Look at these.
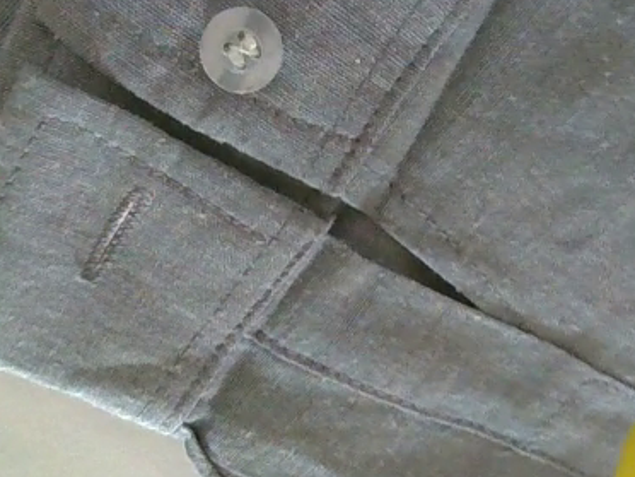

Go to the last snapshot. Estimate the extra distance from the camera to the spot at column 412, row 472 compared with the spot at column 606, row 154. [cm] 2.6cm
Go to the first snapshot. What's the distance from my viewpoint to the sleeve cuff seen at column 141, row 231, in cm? 11.0cm
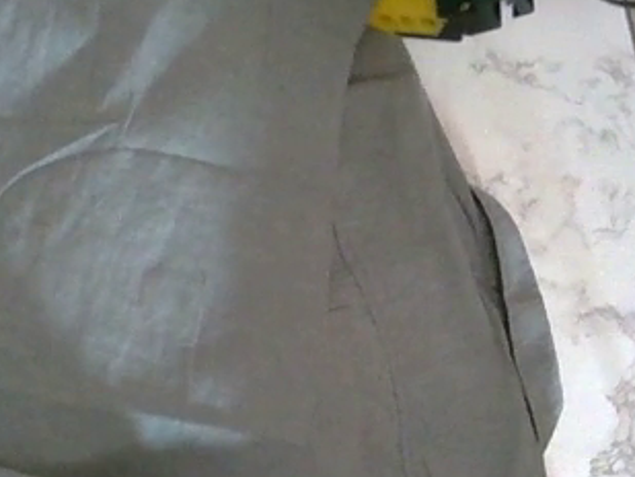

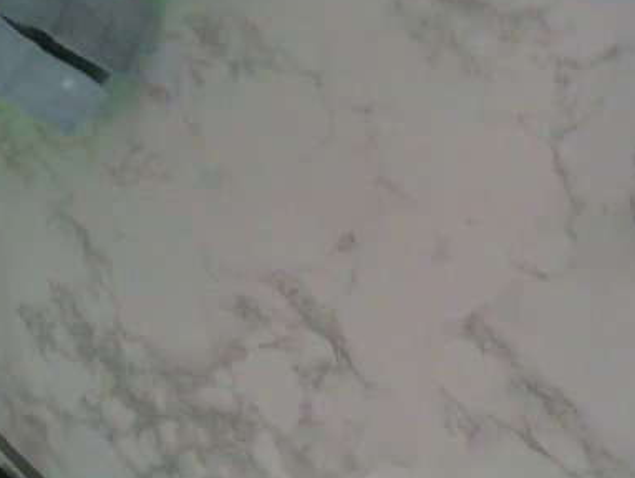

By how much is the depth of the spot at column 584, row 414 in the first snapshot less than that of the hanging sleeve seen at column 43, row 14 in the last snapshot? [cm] 26.7cm
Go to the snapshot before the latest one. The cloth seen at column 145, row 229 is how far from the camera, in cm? 32.9cm
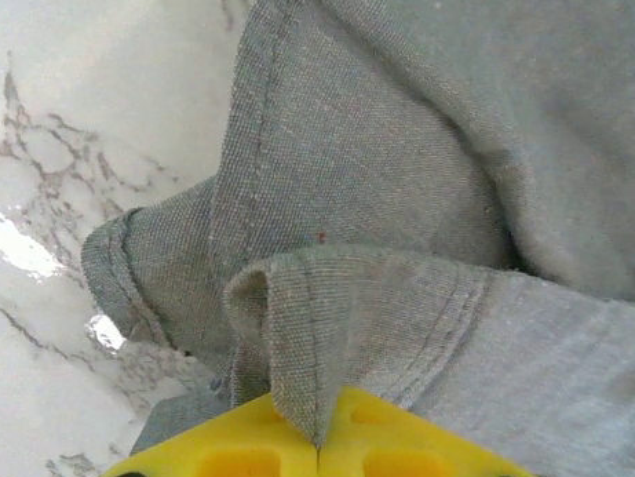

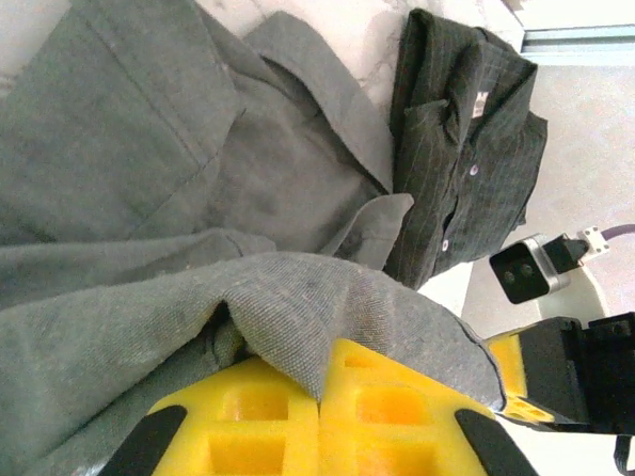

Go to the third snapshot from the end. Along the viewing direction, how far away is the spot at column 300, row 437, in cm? 36.3cm
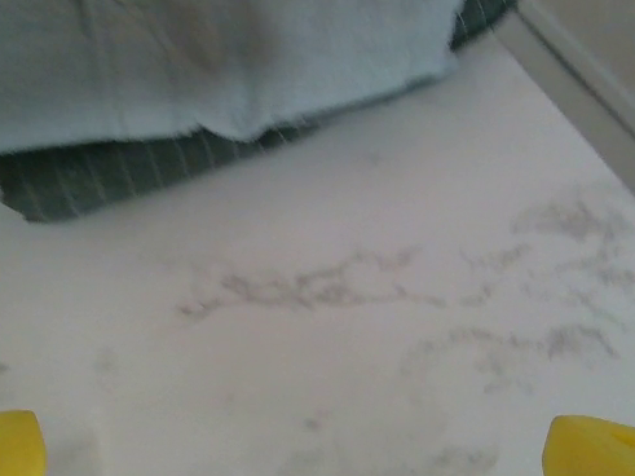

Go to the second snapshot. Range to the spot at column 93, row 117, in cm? 32.0cm
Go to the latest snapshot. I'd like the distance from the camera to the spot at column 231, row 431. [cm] 16.5cm
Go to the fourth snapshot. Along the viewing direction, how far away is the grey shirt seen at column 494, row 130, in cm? 12.1cm
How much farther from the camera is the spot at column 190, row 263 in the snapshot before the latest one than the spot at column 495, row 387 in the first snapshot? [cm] 3.0cm
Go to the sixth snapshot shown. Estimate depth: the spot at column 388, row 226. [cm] 21.5cm
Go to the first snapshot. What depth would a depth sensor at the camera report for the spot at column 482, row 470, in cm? 14.6cm
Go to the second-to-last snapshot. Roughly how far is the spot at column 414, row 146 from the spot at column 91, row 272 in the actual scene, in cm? 20.6cm
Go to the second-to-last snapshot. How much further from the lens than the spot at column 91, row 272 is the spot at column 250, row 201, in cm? 7.3cm
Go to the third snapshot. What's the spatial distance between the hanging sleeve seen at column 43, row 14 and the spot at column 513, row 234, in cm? 30.9cm
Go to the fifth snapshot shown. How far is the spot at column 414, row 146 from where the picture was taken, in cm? 27.3cm
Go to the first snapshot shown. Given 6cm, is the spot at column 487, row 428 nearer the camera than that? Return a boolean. false
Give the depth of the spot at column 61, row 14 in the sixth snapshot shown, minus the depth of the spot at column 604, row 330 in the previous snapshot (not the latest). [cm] -9.7cm
